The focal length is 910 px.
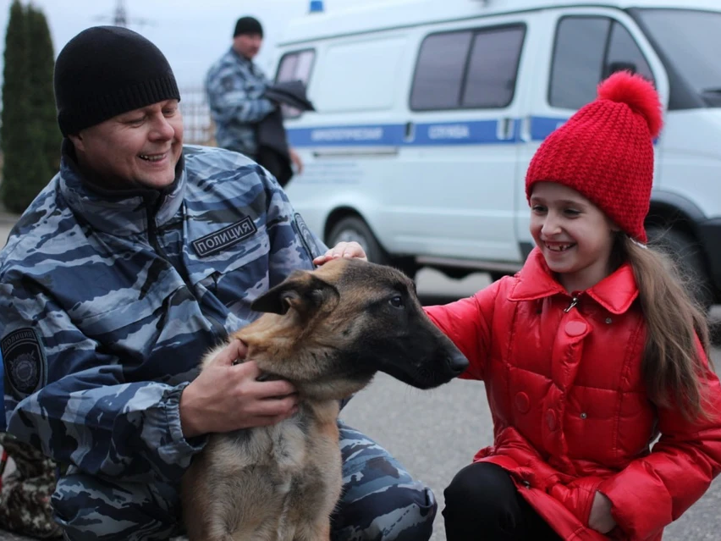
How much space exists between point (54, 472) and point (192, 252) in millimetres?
1363

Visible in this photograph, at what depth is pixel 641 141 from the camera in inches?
108

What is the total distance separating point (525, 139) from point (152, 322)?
539 centimetres

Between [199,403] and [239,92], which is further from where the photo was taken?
[239,92]

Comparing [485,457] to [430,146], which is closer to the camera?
[485,457]

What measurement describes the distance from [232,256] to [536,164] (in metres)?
1.02

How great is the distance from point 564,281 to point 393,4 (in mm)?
6641

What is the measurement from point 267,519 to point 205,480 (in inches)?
8.8

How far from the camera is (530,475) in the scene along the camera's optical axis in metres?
2.74

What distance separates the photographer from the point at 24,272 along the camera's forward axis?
2632 millimetres

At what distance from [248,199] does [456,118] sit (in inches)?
211

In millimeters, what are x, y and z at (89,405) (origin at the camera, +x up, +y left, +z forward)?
(-374, 753, 2532)

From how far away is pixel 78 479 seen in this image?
2709 mm

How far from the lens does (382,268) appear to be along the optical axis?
9.20 feet

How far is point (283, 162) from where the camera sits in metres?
8.70

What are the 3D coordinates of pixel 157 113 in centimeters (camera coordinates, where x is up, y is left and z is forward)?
(48, 62, 279)

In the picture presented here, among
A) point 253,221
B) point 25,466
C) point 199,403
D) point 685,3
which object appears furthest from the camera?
point 685,3

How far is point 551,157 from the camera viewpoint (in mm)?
2710

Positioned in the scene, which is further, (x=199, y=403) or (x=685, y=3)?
(x=685, y=3)

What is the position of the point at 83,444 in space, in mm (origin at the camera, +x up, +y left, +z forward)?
(-493, 787, 2590)

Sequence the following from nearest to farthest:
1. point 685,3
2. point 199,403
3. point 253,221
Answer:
point 199,403 < point 253,221 < point 685,3

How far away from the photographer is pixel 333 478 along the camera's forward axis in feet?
8.99

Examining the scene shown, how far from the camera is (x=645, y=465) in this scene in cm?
260
